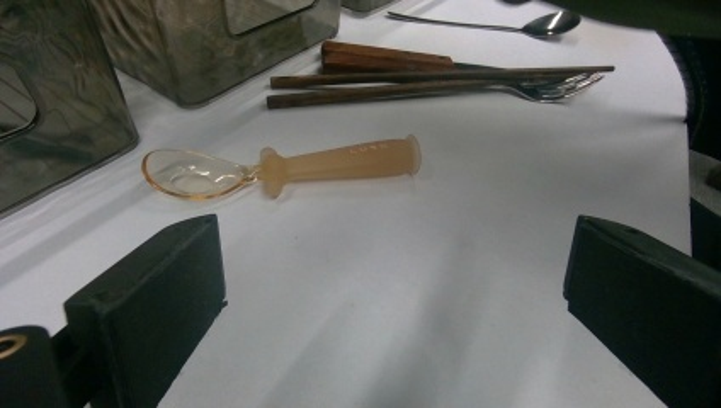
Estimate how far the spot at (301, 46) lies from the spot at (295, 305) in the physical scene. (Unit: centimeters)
Roughly 19.5 centimeters.
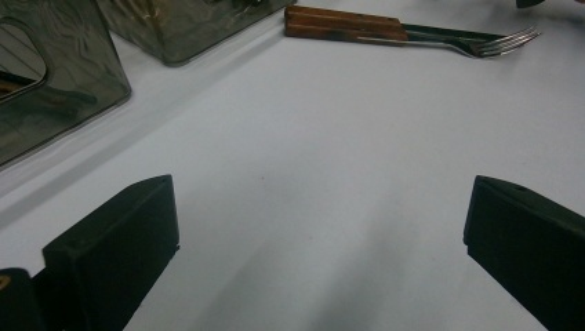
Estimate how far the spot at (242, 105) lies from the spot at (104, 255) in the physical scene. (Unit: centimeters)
Roughly 14.2 centimeters.
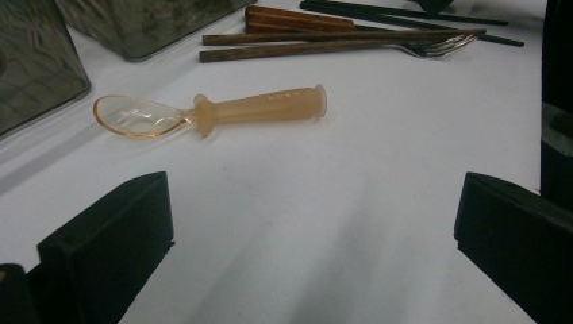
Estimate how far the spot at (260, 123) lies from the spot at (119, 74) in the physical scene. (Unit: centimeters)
Roughly 10.0 centimeters.
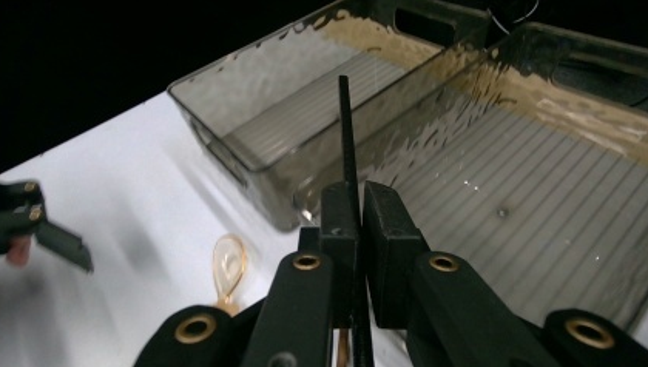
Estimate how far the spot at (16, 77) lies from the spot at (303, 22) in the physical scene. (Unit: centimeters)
Roughly 40.5 centimeters.
